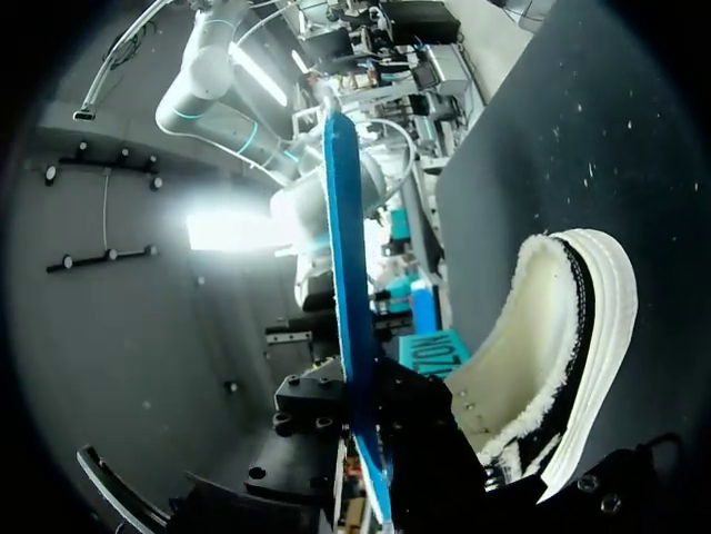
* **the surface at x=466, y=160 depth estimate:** 29.8 centimetres.
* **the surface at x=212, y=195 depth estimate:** 244.4 centimetres.
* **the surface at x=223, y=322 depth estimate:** 268.2 centimetres.
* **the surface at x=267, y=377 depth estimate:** 338.0 centimetres.
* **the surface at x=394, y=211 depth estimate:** 268.4 centimetres.
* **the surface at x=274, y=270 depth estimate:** 405.7 centimetres.
